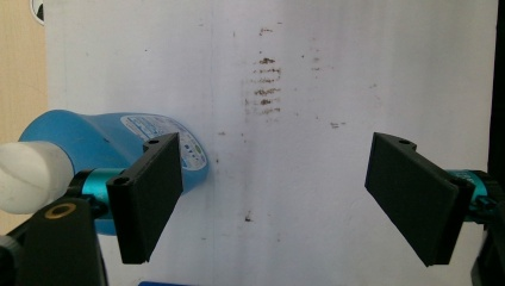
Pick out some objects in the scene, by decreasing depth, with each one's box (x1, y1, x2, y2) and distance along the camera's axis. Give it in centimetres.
- blue object: [19, 110, 208, 193], 14.6 cm
- blue plastic bottle: [0, 110, 208, 213], 12.7 cm

